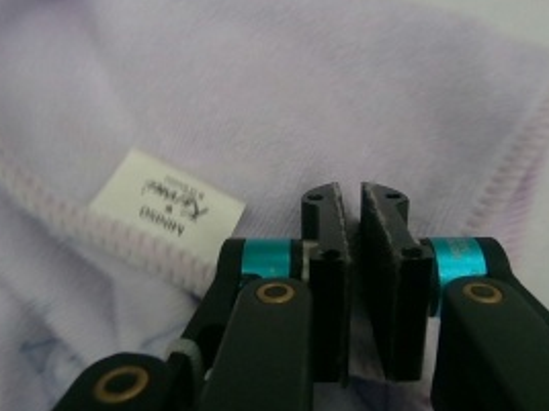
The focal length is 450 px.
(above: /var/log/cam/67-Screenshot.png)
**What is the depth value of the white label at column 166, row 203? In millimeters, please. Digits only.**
119

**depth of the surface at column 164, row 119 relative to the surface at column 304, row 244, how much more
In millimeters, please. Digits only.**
50

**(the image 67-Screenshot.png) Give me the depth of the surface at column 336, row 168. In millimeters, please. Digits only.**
114

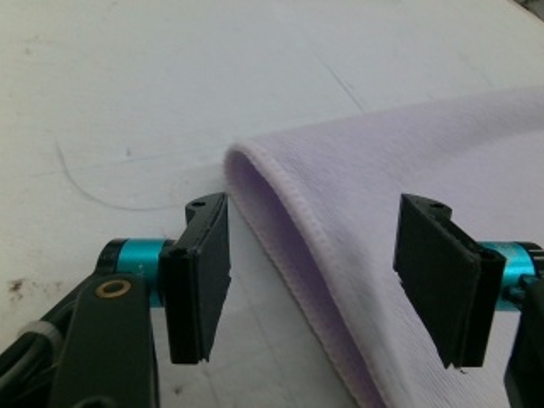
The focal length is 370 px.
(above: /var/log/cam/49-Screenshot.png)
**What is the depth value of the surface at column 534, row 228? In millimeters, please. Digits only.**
173

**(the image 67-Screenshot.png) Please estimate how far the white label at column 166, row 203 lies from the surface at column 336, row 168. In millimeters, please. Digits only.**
45

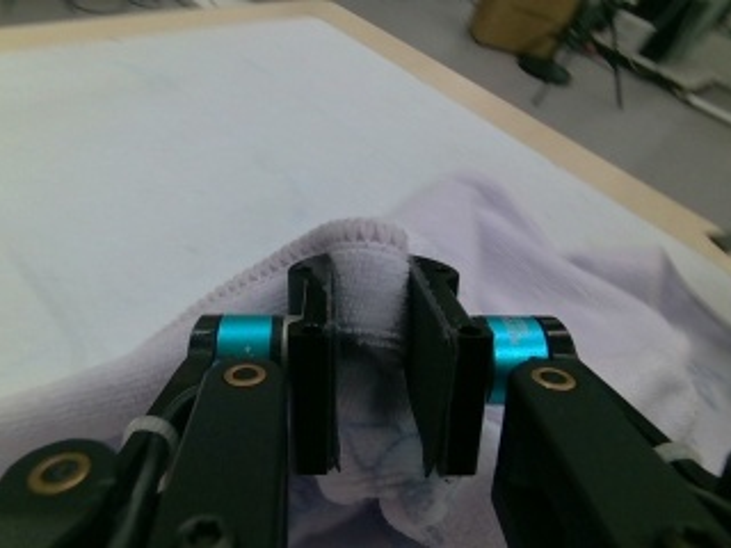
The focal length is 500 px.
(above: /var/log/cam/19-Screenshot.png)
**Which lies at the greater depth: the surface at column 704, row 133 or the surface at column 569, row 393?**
surface at column 704, row 133

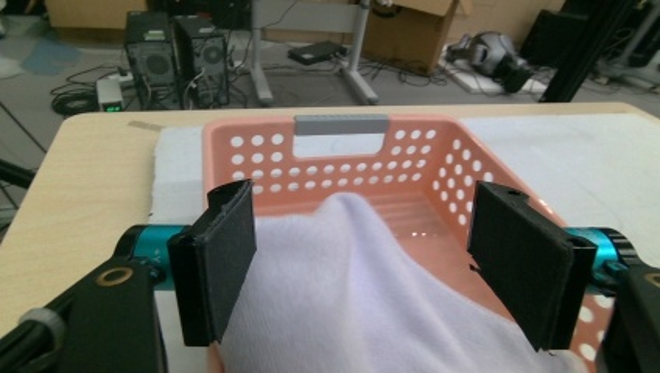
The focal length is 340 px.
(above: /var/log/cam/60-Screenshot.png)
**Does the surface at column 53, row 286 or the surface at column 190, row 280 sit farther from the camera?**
surface at column 53, row 286

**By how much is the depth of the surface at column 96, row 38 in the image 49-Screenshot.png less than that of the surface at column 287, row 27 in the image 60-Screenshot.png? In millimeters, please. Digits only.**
1688

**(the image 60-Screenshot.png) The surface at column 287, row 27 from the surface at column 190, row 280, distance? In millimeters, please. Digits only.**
2021

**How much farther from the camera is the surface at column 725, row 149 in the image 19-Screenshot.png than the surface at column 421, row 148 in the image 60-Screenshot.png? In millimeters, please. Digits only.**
2112

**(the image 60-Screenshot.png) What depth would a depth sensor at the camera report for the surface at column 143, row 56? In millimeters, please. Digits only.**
1298

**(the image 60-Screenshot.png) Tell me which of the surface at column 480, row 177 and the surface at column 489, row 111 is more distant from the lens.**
surface at column 489, row 111

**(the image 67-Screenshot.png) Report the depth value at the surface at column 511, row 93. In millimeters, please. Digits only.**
125

